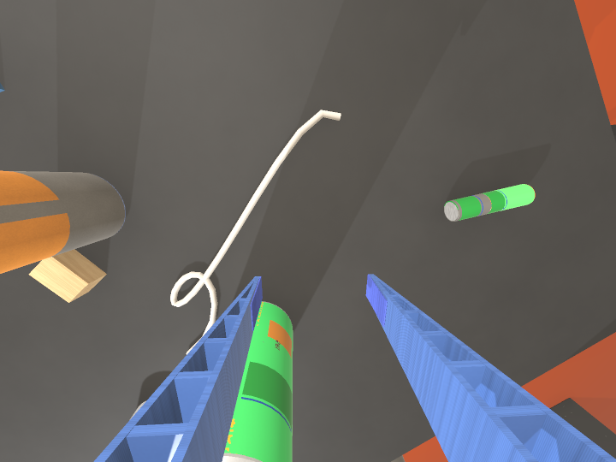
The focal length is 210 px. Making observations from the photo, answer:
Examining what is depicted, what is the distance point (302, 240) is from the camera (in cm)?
19.2

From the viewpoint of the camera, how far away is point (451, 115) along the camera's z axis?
0.570ft

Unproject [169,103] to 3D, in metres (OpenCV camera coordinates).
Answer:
(-0.102, -0.094, 0.159)

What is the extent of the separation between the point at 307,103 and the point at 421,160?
0.343ft

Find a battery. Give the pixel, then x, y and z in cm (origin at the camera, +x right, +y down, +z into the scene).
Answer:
[488,202], at (14.8, -2.3, 17.5)

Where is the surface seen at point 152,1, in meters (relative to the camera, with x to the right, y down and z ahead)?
(-0.104, -0.154, 0.144)

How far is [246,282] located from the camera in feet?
0.650

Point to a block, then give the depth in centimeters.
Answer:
(68, 275), 16.8 centimeters

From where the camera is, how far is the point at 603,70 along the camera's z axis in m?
0.894

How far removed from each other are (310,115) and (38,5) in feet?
0.622

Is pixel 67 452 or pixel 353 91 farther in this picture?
pixel 67 452

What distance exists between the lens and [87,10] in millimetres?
143

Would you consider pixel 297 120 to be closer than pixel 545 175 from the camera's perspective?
Yes

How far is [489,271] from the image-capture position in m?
0.212

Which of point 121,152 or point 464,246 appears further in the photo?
point 464,246

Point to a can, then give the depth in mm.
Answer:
(265,393), 120 mm

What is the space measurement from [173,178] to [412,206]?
0.203 meters

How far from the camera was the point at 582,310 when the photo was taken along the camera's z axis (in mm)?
231

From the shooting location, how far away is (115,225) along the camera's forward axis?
0.166 m

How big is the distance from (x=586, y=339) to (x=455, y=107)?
0.994ft
